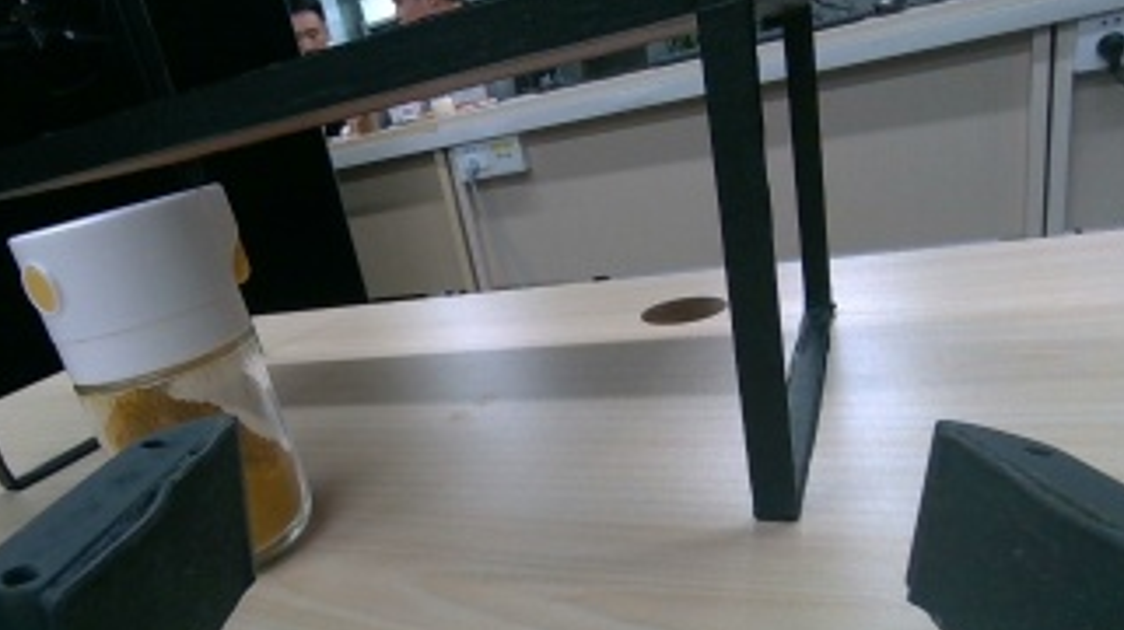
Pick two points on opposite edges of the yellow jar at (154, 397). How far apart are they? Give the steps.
Physical span ≈ 6.4 cm
Endpoints: (93, 414), (268, 366)
Span in the image = √((268 - 93)² + (414 - 366)²) = 181 px
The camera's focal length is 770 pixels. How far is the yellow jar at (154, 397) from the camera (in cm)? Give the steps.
Depth = focal length · physical span / span in the image = 770 · 6.4 / 181 = 27.2 cm
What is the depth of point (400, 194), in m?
1.66
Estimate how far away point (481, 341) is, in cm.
54.1
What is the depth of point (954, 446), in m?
0.08
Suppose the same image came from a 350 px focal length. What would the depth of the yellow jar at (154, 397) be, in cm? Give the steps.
Depth = focal length · physical span / span in the image = 350 · 6.4 / 181 = 12.4 cm
